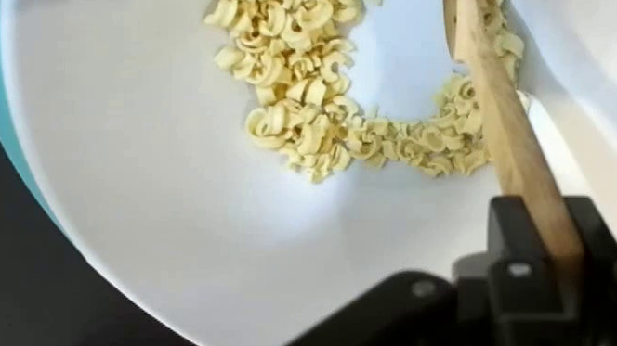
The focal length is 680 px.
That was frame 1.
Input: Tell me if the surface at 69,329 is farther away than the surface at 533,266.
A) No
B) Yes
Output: B
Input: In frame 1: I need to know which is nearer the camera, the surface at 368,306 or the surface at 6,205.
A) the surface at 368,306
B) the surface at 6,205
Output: A
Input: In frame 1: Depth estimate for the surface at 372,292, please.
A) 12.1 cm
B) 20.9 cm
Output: A
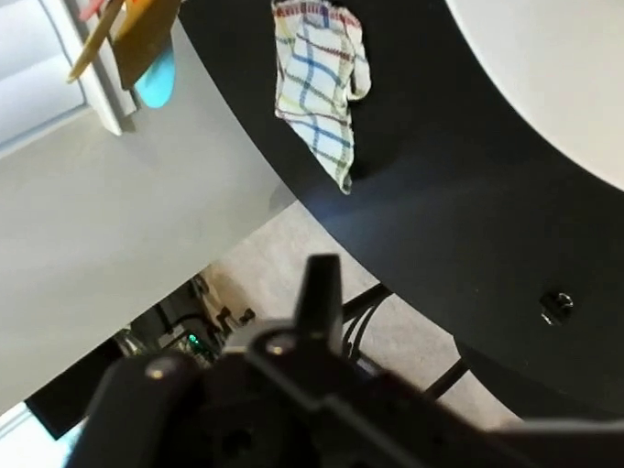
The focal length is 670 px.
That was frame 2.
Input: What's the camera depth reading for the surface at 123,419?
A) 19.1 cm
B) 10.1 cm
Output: B
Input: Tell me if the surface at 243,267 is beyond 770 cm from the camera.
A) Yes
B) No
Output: B
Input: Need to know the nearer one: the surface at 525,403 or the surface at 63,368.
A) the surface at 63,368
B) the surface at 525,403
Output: B
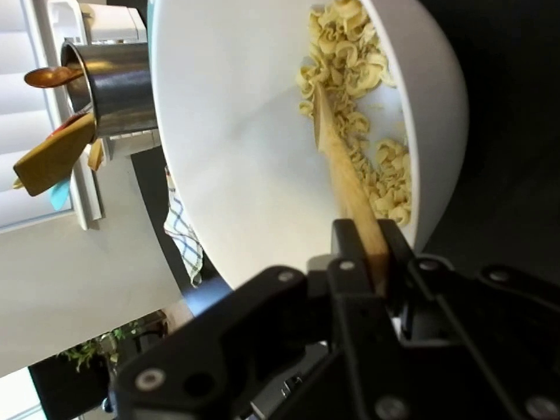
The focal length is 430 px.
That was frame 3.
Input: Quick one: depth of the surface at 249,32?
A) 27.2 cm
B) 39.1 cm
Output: B
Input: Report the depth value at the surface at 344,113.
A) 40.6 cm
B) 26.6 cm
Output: A
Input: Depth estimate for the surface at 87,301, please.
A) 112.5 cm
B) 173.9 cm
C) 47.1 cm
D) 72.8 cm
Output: A
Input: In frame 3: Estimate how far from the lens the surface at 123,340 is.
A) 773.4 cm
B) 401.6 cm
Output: B
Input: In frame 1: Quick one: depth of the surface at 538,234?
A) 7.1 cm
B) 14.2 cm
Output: B
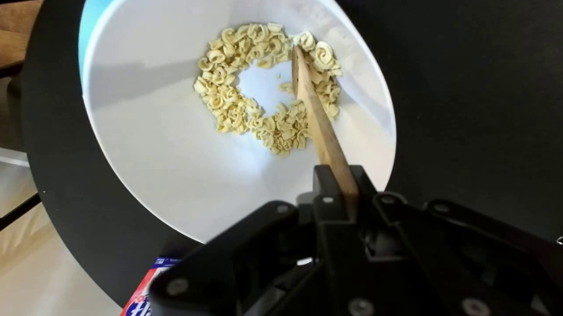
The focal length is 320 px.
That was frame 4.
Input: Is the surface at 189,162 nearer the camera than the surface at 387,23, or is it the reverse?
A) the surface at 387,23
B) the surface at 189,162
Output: A
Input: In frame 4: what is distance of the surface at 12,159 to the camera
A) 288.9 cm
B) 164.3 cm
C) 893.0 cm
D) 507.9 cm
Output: B
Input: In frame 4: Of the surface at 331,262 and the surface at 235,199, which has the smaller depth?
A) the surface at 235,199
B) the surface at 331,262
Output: B
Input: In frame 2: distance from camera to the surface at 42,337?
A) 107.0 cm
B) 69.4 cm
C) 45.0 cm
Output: A
